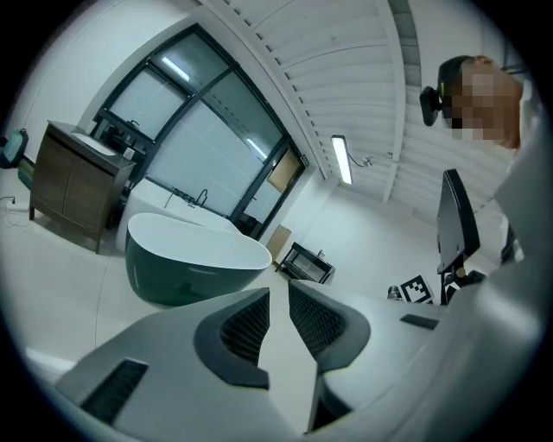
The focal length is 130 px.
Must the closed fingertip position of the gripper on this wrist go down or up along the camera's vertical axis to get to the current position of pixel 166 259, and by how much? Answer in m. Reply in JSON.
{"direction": "down", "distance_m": 0.154}

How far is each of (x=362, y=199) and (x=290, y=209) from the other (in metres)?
1.691

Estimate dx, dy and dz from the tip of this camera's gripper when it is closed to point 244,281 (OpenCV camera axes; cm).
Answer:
(-26.3, 43.2, 82.4)

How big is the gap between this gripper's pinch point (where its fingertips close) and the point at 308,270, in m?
2.887

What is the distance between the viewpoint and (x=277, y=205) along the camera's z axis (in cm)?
285.5

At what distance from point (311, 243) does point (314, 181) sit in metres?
1.436

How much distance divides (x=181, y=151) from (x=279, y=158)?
165.2 cm

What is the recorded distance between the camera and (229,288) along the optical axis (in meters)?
0.879

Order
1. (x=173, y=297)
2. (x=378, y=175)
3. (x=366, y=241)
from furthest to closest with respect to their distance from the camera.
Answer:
1. (x=366, y=241)
2. (x=378, y=175)
3. (x=173, y=297)

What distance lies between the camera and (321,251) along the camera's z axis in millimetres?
2777

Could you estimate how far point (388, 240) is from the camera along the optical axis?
2128mm

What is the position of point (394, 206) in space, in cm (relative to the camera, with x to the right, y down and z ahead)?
(251.9, -26.9, 224.5)

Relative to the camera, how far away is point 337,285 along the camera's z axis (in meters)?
2.372

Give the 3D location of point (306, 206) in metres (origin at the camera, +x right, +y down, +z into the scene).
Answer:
(0.697, -0.300, 3.076)

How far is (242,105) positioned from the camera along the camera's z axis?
1.520 metres

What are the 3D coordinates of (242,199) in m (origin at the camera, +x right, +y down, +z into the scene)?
(-0.614, -0.343, 2.243)

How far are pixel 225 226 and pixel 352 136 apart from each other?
2.481 m

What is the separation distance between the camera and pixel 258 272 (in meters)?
0.992

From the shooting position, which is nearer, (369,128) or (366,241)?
(369,128)

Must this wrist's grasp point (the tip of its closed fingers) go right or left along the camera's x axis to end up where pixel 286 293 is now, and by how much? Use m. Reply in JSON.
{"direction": "right", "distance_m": 0.150}

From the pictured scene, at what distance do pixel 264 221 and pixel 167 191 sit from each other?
1.920m

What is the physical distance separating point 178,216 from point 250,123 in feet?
5.595

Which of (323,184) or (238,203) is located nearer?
(238,203)

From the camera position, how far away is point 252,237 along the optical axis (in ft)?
9.332

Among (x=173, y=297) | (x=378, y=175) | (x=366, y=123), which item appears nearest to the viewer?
(x=173, y=297)

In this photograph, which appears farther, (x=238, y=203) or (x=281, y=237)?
(x=281, y=237)

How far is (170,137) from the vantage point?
1151 millimetres
